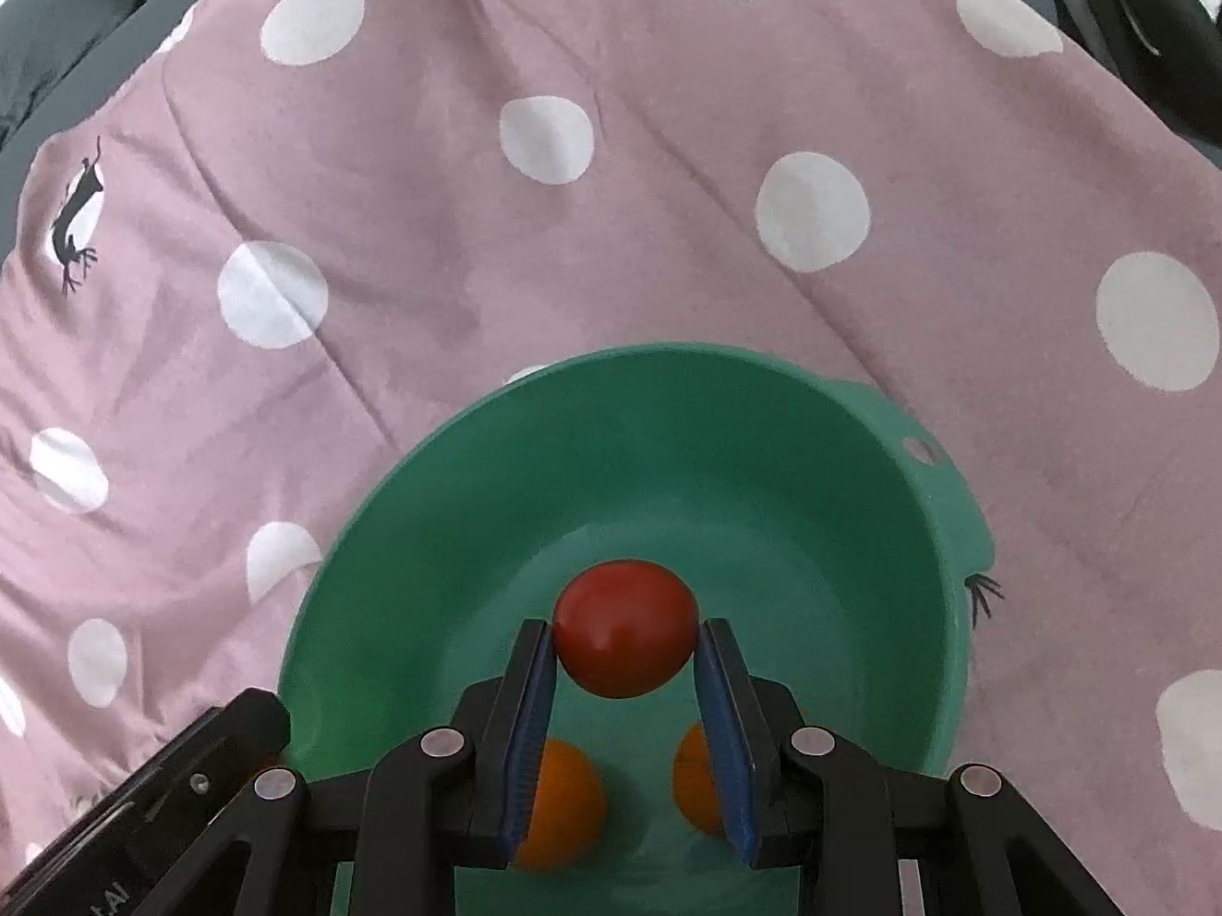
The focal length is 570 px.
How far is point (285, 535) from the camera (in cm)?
33.1
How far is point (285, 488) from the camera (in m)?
0.322
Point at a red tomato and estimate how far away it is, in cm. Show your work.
Pixel: (625, 620)
Opposite edges: (552, 628), (696, 628)
Size in pixels = 696 - 552 = 144 px
True size ≈ 3.0 cm
Depth = focal length · true size / size in pixels = 570 · 3.0 / 144 = 11.9 cm
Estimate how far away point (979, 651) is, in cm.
16.7
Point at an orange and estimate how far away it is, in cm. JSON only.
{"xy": [569, 812], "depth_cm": 14.5}
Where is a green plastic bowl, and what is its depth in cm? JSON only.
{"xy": [779, 487], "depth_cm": 19.1}
